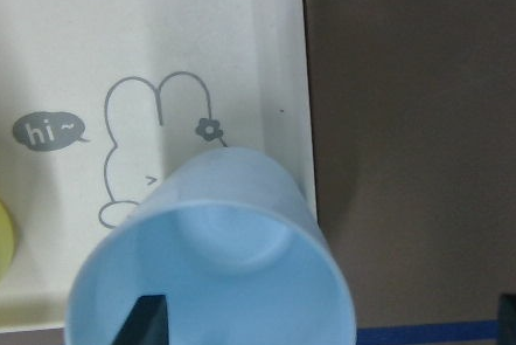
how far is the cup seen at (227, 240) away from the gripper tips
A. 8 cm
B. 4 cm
A. 8 cm

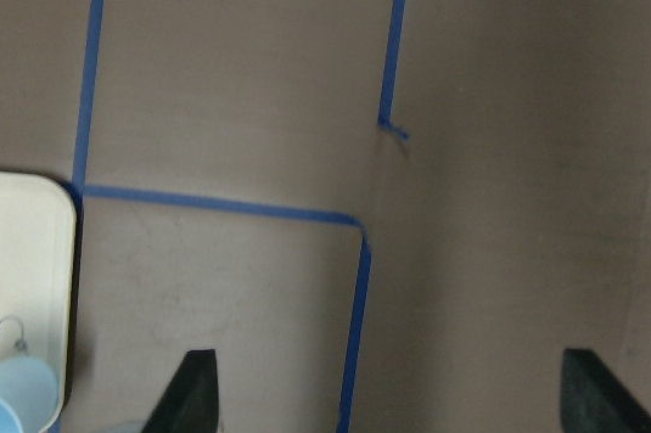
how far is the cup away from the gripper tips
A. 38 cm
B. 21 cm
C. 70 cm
A. 38 cm

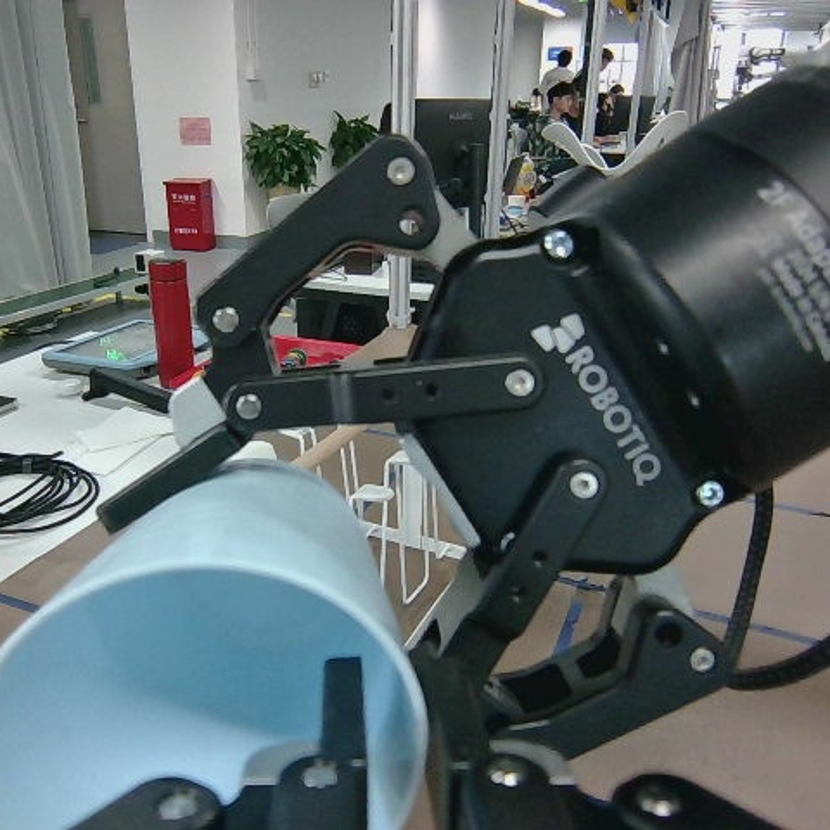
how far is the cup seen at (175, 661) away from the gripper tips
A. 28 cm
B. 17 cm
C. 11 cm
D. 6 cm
D. 6 cm

